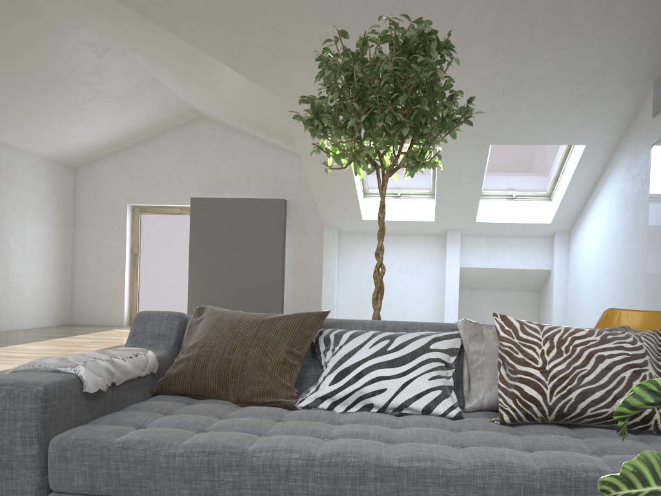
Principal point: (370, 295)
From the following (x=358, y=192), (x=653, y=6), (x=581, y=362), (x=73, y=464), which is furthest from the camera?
(x=358, y=192)

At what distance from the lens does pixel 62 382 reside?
60.6 inches

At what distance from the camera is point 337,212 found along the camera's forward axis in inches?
324

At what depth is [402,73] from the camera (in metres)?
2.28

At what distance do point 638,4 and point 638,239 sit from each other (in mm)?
2140

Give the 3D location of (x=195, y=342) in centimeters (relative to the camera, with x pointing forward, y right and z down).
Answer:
(204, -62, 17)

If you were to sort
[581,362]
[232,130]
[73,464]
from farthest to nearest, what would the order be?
1. [232,130]
2. [581,362]
3. [73,464]

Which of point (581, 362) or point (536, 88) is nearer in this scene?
point (581, 362)

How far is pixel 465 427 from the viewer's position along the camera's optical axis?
170cm

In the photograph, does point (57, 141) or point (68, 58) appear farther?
point (57, 141)

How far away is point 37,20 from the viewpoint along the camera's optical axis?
6.14 m

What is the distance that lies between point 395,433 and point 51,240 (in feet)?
31.9

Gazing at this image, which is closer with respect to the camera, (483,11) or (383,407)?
(383,407)

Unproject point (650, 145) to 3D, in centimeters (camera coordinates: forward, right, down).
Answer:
(545, 267, -143)

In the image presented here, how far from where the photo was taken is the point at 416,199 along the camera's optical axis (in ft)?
27.3

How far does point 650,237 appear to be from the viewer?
5.39 m

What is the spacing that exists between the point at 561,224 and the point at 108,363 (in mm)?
7398

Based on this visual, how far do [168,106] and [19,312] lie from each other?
3955 millimetres

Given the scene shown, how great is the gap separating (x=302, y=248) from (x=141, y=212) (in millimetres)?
3039

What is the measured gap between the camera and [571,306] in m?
8.09

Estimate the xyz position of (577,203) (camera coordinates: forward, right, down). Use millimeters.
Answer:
(7577, 2741, -1213)

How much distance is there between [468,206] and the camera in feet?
25.7

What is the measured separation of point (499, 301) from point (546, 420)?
789 cm
